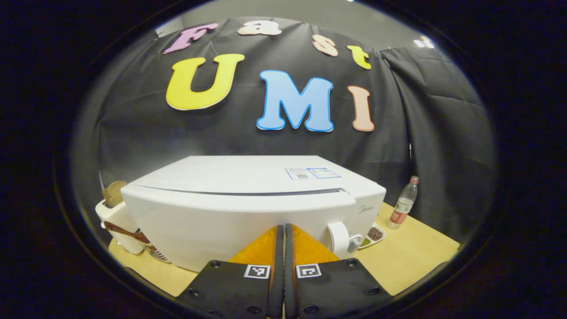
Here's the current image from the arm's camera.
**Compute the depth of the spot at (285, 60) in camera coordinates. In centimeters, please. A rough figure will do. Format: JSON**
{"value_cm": 51}

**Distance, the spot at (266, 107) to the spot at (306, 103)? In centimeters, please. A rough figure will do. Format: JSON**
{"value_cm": 18}

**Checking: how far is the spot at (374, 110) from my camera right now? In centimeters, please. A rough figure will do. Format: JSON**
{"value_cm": 67}

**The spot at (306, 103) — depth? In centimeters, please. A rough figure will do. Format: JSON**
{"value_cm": 58}

